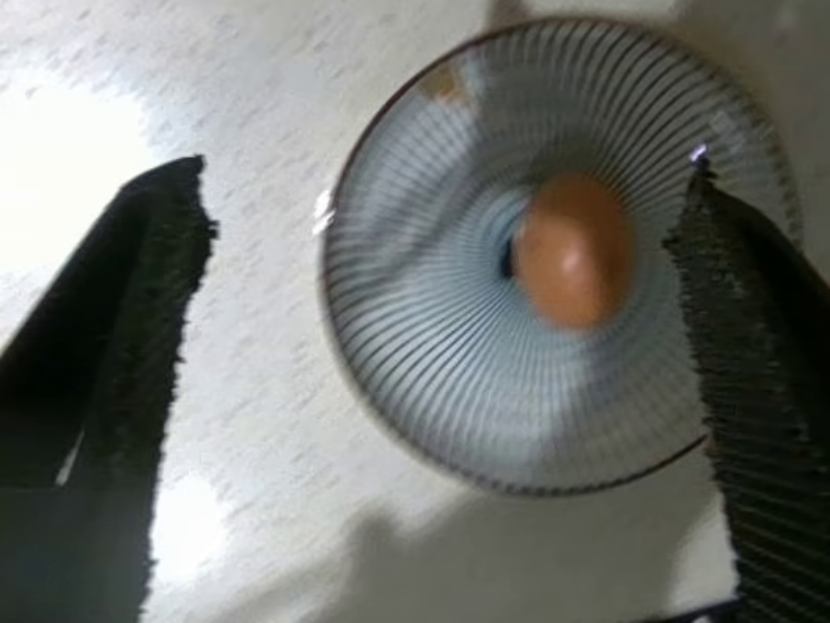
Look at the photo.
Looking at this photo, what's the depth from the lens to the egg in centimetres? It's 35.5 centimeters away.
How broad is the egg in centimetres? About 4.3 centimeters, judging by the image.
